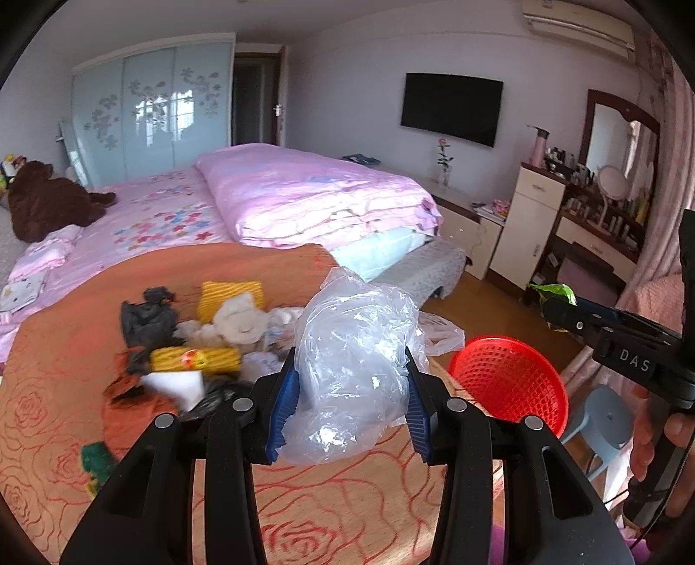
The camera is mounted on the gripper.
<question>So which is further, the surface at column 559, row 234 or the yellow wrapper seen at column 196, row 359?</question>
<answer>the surface at column 559, row 234</answer>
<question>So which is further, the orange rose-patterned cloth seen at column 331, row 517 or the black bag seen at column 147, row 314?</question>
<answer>the black bag</answer>
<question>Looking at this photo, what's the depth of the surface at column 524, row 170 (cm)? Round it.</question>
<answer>110 cm</answer>
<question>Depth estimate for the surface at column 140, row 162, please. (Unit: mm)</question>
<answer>2296 mm</answer>
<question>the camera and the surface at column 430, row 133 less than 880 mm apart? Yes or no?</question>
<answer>no</answer>
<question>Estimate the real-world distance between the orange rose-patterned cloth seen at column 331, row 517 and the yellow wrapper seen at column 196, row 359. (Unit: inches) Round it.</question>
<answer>6 in</answer>
